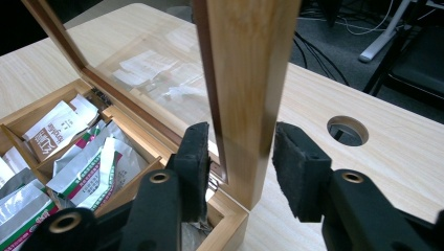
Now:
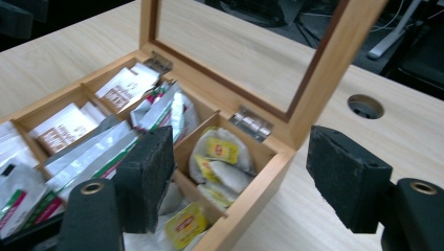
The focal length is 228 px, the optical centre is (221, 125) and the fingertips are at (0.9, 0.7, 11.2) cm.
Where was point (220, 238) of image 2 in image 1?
out of view
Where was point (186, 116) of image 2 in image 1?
[122, 165]
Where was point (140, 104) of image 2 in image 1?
[67, 150]
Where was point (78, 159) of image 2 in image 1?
out of view
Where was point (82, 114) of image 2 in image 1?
[4, 161]
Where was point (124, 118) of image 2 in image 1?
[39, 174]
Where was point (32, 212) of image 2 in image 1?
out of view
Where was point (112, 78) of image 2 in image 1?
[46, 115]
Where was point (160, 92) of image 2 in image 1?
[94, 134]
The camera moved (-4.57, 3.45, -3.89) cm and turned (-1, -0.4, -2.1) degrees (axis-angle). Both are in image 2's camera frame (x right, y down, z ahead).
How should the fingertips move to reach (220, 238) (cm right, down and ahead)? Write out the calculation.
In image 1: out of view, so can't triangulate
Depth: about 14.9 cm
Right of the camera = (x - centre x) * depth / focal length = (220 - 221) * 14.9 / 228 = -0.1 cm
Down from the camera = (y - centre y) * depth / focal length = (238 - 125) * 14.9 / 228 = 7.4 cm
Offset = (right, down, depth) - fingertips = (-0.1, 7.4, 14.9) - (0.9, 0.7, 11.2) = (-1.0, 6.7, 3.7) cm
Between the fingers? no
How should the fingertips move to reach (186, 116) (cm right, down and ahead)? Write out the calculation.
In image 1: (122, 165)
Lens distortion: small
Without the rotation = (122, 165) rotated by (1, 0.4, 2.1) degrees = (123, 157)
Parallax in x = 123 - 186 = -63 px
Pixels from centre = 123 - 221 = -98 px
Depth = (focal length * move right - pixels from centre * move ahead) / parallax = (228 * (-4.57) - (-98) * (-3.89)) / (-63) = (-1041.96 - 381.22) / (-63) = -1423.18 / (-63) = 22.6 cm
Right of the camera = (x - centre x) * depth / focal length = (186 - 221) * 22.6 / 228 = -3.5 cm
Down from the camera = (y - centre y) * depth / focal length = (116 - 125) * 22.6 / 228 = -0.9 cm
Offset = (right, down, depth) - fingertips = (-3.5, -0.9, 22.6) - (0.9, 0.7, 11.2) = (-4.4, -1.6, 11.4) cm
Between the fingers? no
